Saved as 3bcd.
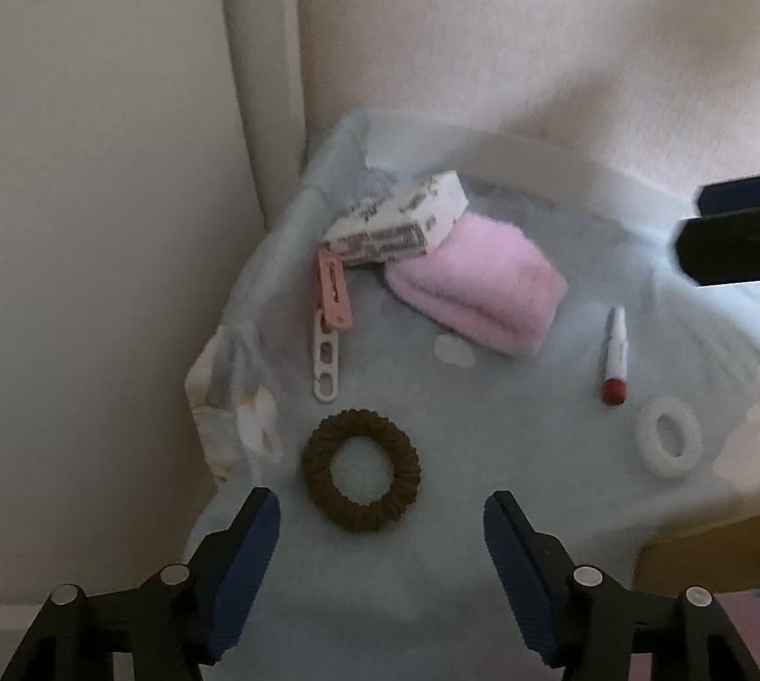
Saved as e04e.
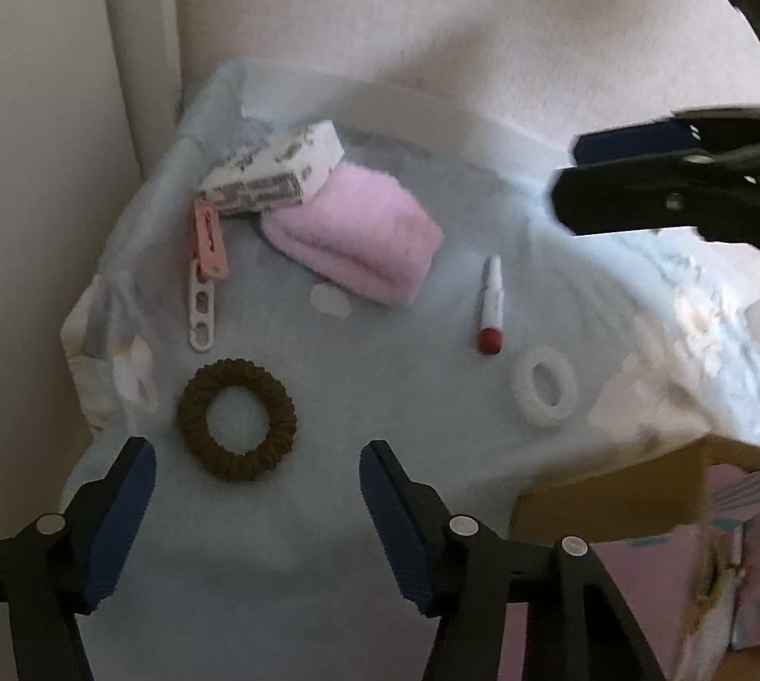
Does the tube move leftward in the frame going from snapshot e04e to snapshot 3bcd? no
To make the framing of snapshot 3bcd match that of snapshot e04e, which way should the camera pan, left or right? right
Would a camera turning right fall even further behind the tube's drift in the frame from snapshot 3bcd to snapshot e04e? yes
